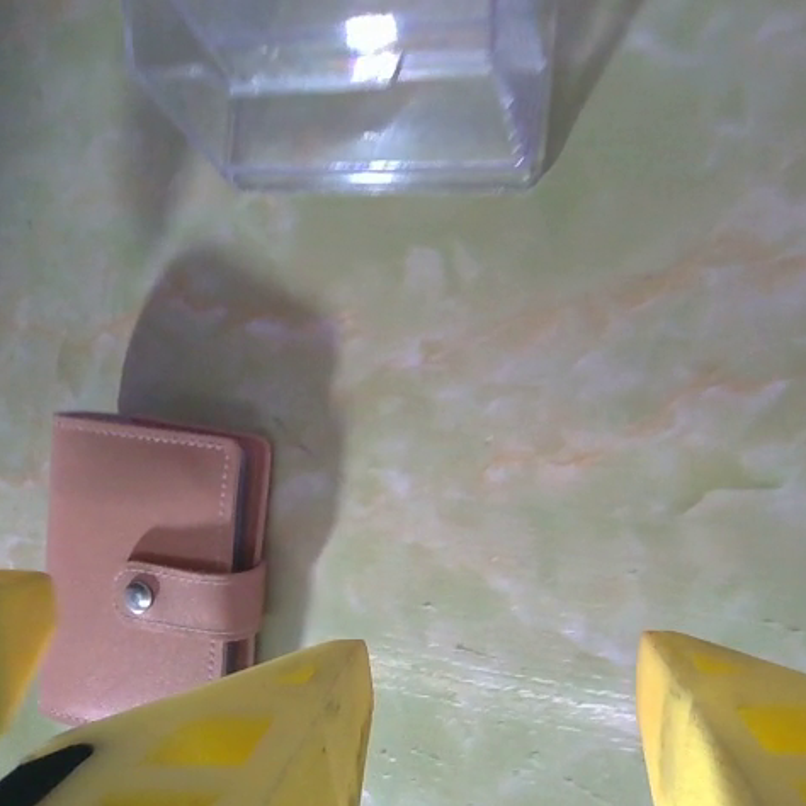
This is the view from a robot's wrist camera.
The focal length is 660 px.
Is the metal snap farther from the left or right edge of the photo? Right
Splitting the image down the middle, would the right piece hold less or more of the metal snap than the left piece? Less
